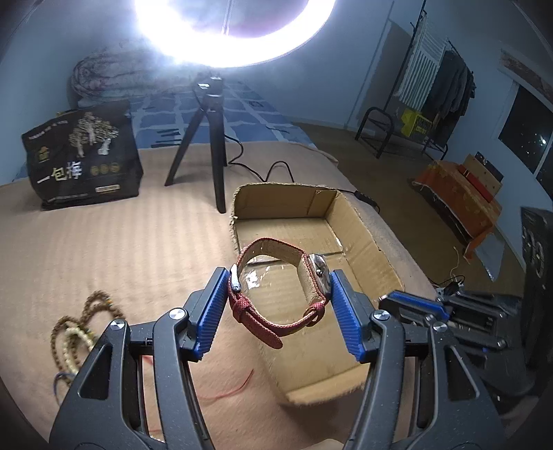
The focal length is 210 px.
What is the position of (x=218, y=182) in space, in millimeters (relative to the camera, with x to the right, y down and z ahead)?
(-91, -55, 317)

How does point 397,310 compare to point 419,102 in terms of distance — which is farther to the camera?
point 419,102

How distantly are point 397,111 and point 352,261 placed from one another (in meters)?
2.229

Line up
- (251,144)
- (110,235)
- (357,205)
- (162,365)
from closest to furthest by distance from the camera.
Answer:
(162,365)
(110,235)
(357,205)
(251,144)

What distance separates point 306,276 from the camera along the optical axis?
12.1 centimetres

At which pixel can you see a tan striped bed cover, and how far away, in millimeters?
(121, 249), 231 millimeters

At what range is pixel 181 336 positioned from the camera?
0.217 feet

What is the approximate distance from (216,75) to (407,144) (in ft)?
8.918

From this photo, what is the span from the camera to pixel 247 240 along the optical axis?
290 millimetres

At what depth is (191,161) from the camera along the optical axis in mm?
406

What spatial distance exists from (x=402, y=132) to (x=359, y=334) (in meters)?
2.216

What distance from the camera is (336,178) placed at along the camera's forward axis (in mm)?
498

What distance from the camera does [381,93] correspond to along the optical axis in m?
1.771

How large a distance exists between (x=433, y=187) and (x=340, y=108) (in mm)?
1126

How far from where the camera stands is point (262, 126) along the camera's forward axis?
2.139 ft

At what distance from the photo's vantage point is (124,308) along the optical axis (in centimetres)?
18.1

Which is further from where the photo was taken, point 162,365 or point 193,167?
point 193,167

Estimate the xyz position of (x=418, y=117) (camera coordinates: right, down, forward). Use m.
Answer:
(1.360, -0.976, 1.560)

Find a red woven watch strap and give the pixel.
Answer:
(273,325)
